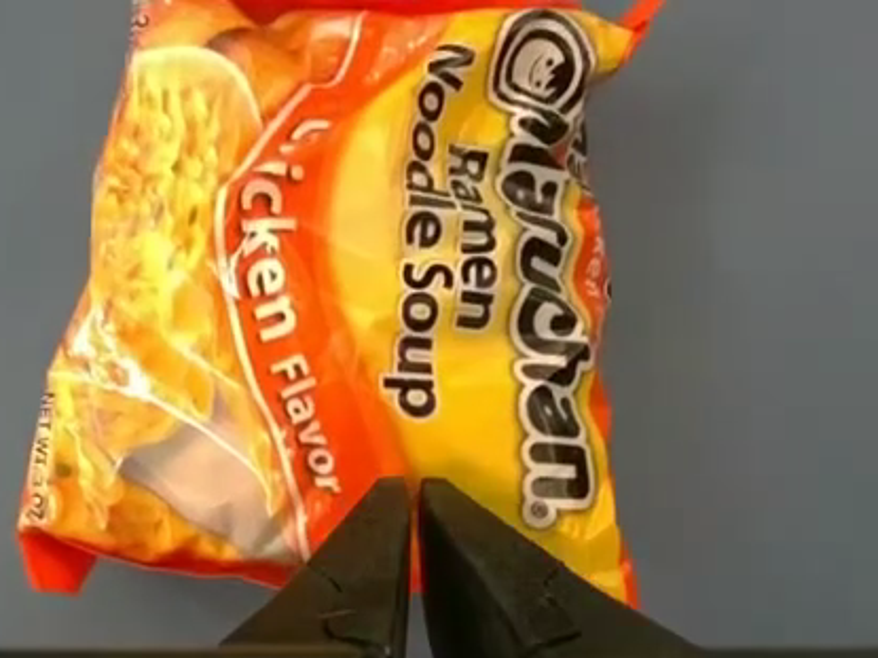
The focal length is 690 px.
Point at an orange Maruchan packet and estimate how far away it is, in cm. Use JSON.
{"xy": [337, 324], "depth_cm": 11.1}
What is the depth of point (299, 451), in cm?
11.0
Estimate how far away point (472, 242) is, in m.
0.115
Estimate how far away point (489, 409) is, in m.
0.110
